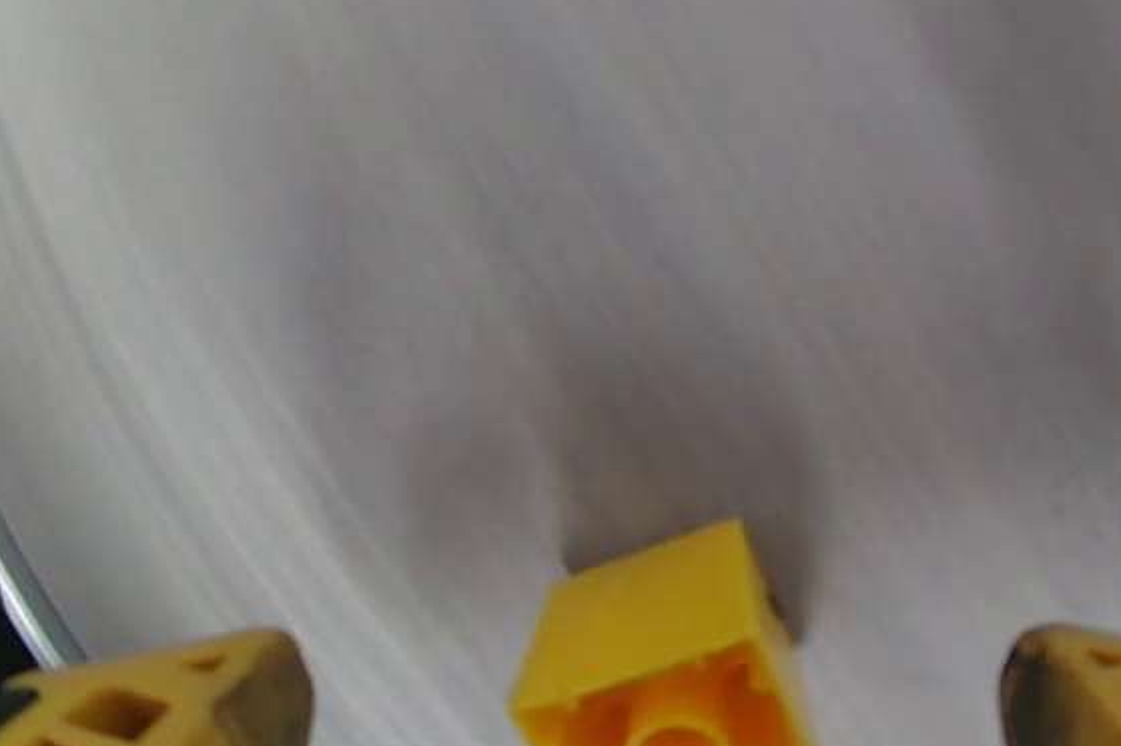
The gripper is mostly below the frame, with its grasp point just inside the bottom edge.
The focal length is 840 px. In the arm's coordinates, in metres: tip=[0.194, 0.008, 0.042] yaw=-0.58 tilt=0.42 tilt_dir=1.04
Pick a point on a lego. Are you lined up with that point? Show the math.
Lego: pixel (658, 702)
Spot straight below the gripper: (660, 677)
Offset right in the picture: about 0.000 m
Offset up in the picture: about -0.004 m
Picture right, in the arm's axes = (cos(yaw), sin(yaw)) = (cos(-0.58), sin(-0.58)) = (0.836, -0.548)
Picture up, in the arm's axes = (-sin(yaw), cos(yaw)) = (0.548, 0.836)
Move = offset right * picture right + offset up * picture up = 0.000 * (0.836, -0.548) + (-0.004) * (0.548, 0.836) = (-0.002, -0.003) m
Goal = tip + move = (0.194, 0.008) + (-0.002, -0.003) = (0.192, 0.005) m
Distance to move = sqrt((-0.002)^2 + (-0.003)^2) = 0.004 m
Lined up (within 0.02 m)? 0.004 < 0.02, so yes
